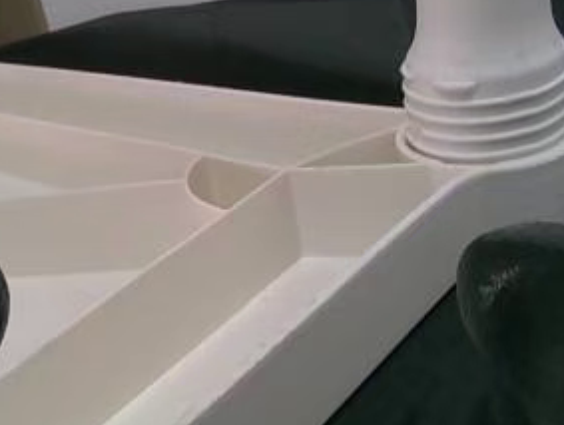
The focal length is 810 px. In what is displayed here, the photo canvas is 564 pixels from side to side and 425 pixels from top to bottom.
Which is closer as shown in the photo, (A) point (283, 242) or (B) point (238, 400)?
(B) point (238, 400)

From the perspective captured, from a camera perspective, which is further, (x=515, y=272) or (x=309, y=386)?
(x=309, y=386)

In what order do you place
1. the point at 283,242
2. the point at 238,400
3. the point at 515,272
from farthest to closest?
the point at 283,242 → the point at 238,400 → the point at 515,272

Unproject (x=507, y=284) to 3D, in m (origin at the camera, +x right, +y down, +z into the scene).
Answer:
(0.024, 0.008, 0.094)

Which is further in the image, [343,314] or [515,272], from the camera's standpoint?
[343,314]

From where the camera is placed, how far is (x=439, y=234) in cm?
18.9

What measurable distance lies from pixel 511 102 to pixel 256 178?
77mm

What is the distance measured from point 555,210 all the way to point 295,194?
0.063m

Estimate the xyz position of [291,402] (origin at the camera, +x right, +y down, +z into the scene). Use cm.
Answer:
(0.1, 3.7, 16.0)

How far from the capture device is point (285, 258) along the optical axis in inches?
8.30

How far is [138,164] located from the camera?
0.270 metres

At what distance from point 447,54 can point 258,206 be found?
5.8 cm

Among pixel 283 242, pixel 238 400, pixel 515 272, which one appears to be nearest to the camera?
pixel 515 272

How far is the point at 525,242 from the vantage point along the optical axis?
0.097 metres

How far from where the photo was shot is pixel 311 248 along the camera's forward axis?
0.703 feet

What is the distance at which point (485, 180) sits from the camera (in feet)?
0.638

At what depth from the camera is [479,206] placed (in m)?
0.197

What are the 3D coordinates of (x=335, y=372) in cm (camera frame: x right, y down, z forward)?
(1.0, 3.2, 16.9)

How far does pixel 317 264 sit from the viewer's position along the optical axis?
212mm

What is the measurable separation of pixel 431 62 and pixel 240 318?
7.6cm

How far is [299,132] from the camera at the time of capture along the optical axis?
0.243m

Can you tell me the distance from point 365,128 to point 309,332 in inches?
3.47

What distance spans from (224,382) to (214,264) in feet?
0.164
